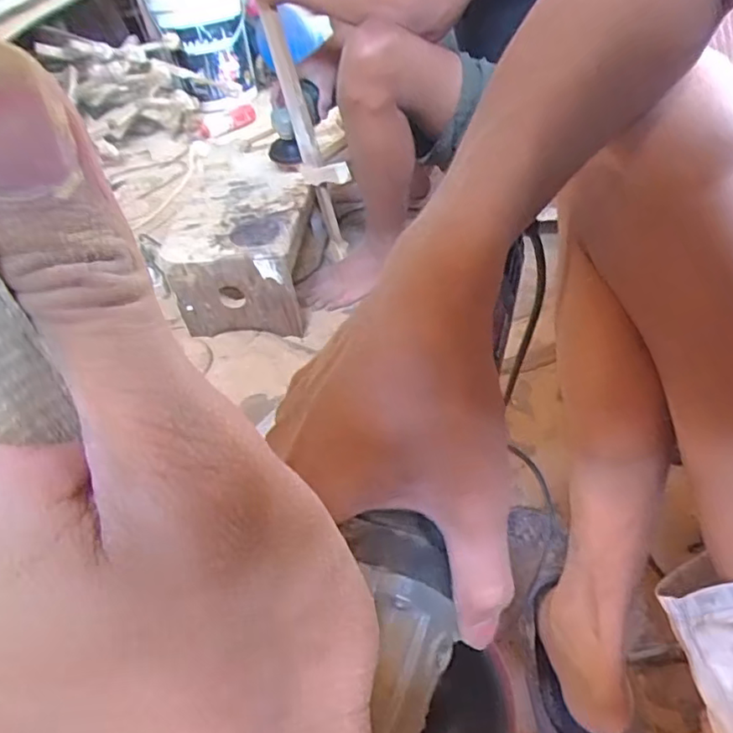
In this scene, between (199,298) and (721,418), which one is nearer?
(721,418)

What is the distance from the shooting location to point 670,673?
2.053ft

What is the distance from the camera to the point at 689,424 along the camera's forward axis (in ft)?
1.214

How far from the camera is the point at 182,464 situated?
79 millimetres

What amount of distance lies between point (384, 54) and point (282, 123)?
343 mm

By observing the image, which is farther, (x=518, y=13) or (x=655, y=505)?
(x=518, y=13)

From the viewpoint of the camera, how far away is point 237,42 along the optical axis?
1.963 metres

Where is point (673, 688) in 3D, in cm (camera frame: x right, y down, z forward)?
(32.6, 34.1, 61.7)

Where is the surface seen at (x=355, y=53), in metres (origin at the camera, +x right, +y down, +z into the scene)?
(-0.016, -0.436, 0.808)

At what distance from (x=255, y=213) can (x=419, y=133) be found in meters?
0.328

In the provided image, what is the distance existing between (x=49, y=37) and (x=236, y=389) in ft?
4.995

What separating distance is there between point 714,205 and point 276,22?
87.7 cm

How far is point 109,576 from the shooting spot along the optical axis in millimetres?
74

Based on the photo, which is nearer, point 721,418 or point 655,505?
point 721,418

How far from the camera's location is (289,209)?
1060 mm

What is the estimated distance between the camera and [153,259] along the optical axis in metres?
1.256

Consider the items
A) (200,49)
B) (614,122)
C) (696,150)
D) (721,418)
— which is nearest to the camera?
(614,122)

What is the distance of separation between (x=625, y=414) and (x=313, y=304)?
2.697ft

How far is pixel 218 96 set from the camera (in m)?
2.019

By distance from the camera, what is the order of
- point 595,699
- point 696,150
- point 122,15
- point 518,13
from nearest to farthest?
point 696,150, point 595,699, point 518,13, point 122,15

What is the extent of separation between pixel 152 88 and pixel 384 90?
1.294m

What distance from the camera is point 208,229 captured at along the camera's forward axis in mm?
1031

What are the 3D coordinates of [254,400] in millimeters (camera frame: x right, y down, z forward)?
(-195, 59, 1013)
